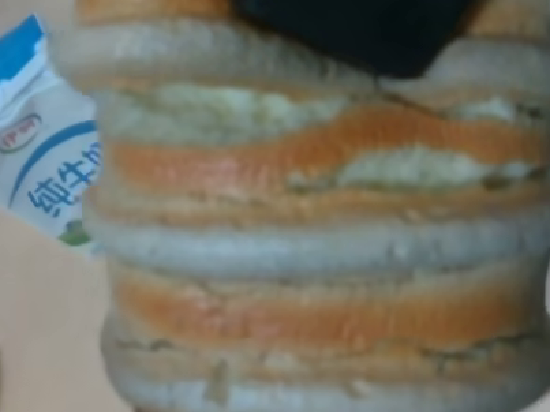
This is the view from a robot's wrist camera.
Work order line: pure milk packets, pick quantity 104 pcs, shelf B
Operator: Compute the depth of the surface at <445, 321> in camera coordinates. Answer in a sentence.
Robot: I'd say 10.0 centimeters.
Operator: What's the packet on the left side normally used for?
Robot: It normally holds milk for drinking.
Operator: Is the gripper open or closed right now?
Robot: I can't tell, because only a dark shape at the top edge is visible and no pair of jaws can be made out.
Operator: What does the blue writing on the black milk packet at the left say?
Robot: Packet is white; writing starts 纯牛
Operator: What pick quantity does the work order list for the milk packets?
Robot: The work order lists a pick quantity of 104 pcs.
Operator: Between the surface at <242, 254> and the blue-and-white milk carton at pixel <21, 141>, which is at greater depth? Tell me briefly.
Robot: Farther: the blue-and-white milk carton at pixel <21, 141>
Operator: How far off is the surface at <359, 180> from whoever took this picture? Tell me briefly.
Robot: 9.8 centimeters.
